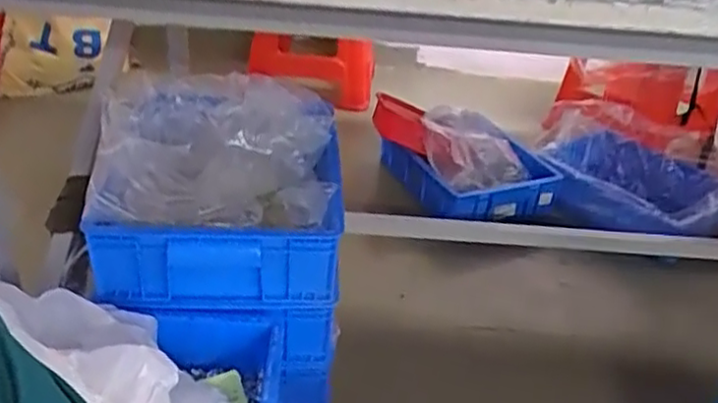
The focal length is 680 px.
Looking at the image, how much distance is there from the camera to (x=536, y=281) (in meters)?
1.476

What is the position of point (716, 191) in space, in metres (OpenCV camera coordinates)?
(0.849, -0.025, 1.618)

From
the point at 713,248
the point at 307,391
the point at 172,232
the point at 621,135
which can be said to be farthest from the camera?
the point at 621,135

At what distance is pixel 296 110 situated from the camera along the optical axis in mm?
973

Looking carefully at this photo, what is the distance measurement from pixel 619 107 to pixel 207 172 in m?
1.231

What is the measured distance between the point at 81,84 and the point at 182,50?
47.6cm

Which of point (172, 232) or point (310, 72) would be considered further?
point (310, 72)

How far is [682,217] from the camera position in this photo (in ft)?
5.064

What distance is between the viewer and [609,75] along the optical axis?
1919mm

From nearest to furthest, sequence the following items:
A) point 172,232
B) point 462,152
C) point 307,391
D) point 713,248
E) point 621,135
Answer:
point 172,232 → point 307,391 → point 713,248 → point 462,152 → point 621,135

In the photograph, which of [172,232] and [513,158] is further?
[513,158]

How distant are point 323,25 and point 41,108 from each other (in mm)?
1556

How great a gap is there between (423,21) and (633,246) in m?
0.922

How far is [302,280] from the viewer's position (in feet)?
2.679

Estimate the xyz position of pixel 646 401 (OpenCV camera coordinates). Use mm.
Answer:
(556, 387, 1317)

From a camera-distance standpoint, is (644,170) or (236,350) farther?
(644,170)

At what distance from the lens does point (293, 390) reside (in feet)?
3.005

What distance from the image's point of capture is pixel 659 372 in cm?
129.9

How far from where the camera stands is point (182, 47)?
4.933ft

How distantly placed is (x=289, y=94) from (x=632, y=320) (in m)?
0.910

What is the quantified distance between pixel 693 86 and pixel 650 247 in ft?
3.098

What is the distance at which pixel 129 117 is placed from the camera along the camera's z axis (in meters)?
0.933

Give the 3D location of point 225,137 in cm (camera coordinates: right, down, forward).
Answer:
(-18.4, -8.9, 93.9)
